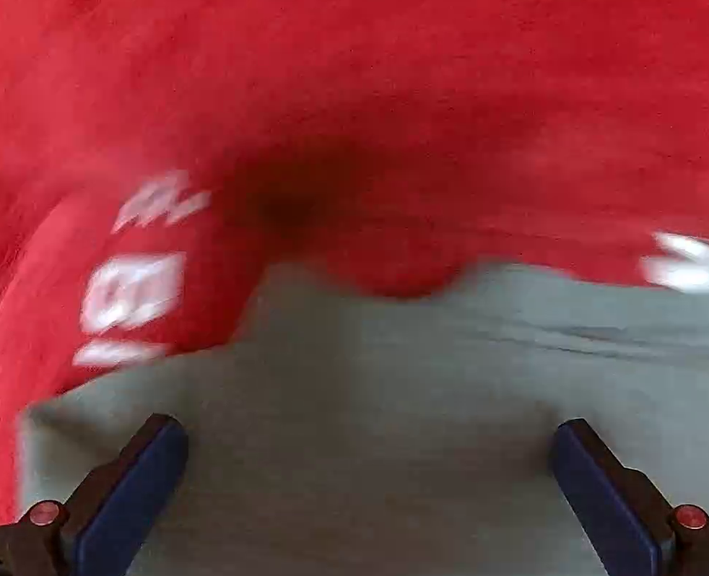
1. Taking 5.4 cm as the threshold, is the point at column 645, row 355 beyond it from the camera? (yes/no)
yes
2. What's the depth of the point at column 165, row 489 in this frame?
about 9.4 cm
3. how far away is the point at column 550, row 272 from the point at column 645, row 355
about 4.6 cm
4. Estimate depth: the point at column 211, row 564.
about 9.3 cm
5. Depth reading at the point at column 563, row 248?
about 13.6 cm
